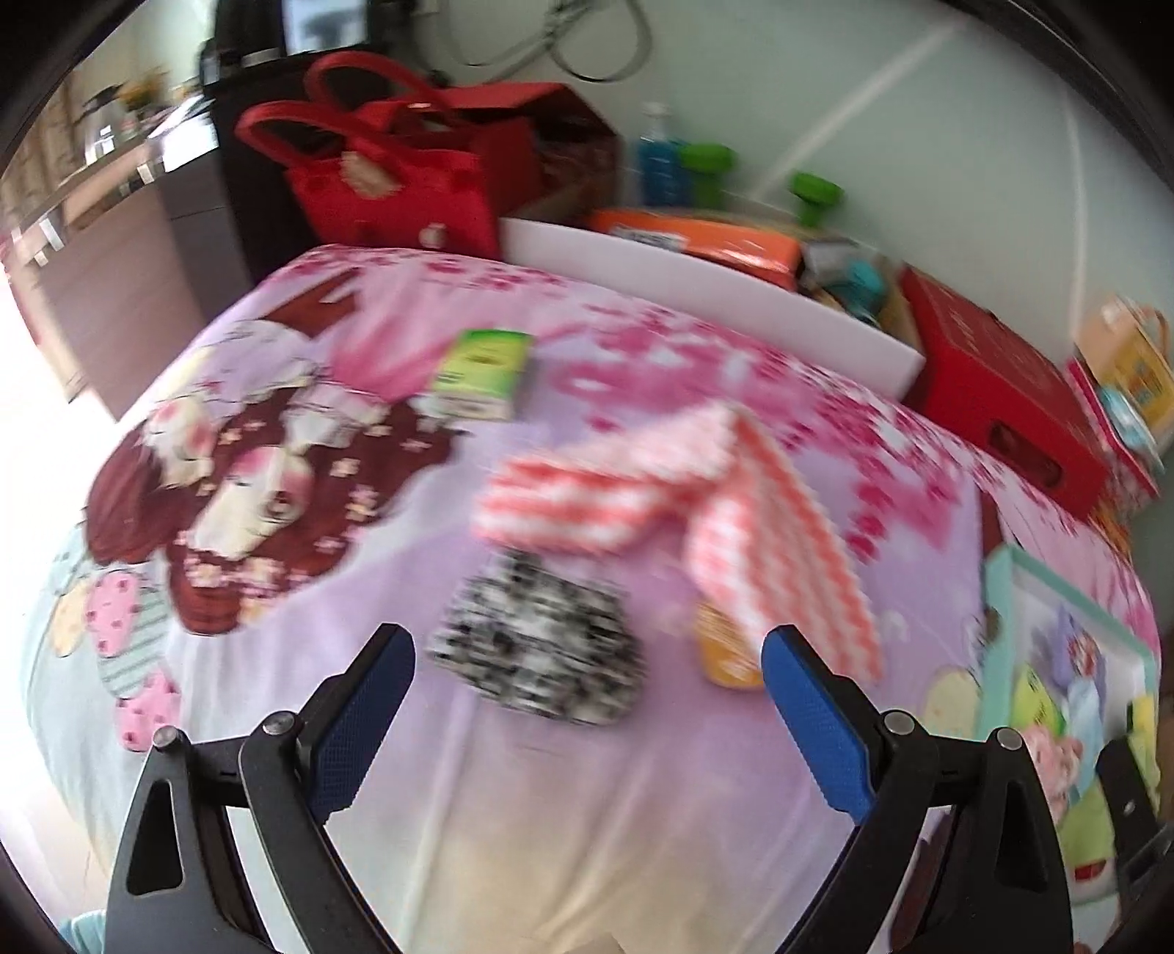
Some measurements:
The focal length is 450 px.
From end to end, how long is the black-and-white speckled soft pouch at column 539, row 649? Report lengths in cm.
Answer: 8.0 cm
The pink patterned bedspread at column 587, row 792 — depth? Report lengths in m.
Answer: 0.151 m
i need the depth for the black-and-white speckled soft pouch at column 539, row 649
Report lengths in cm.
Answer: 14.6 cm
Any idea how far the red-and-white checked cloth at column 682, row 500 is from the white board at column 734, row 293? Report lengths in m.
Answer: 0.239 m
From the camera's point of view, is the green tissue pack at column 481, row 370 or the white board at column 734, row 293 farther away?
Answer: the white board
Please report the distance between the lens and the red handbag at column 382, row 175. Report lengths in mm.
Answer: 335 mm
